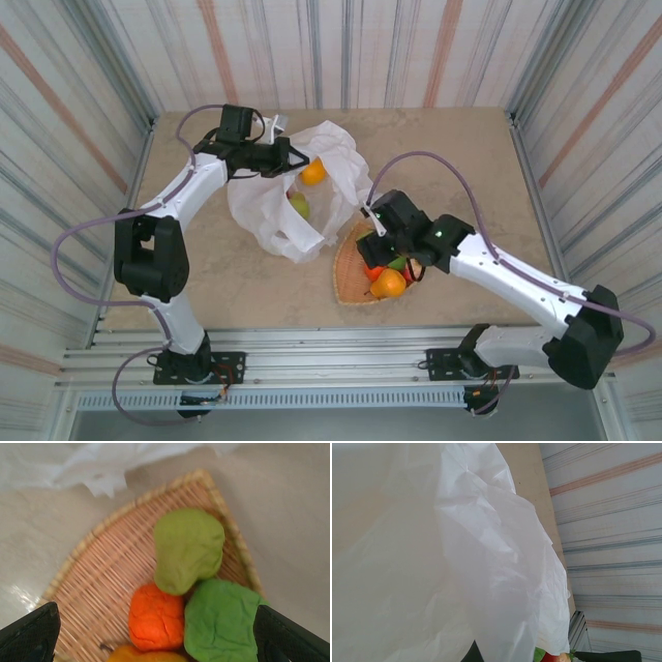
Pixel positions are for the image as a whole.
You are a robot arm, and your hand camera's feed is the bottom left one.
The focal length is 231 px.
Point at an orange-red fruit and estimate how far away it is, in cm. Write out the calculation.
Position in the image: (156, 617)
Endpoints: (128, 616), (183, 616)
Span in the image = 183 − 128 = 55 px
Real span ≈ 4.5 cm
Distance from the camera = focal length × real span / span in the image = 231 × 4.5 / 55 = 18.9 cm
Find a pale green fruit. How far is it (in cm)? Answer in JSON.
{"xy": [189, 548], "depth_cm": 17.3}
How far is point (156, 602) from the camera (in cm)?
18.2
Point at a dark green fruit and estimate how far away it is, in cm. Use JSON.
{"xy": [220, 624], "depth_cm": 15.4}
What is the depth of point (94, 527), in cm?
25.5
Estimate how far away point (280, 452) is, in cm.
25.9
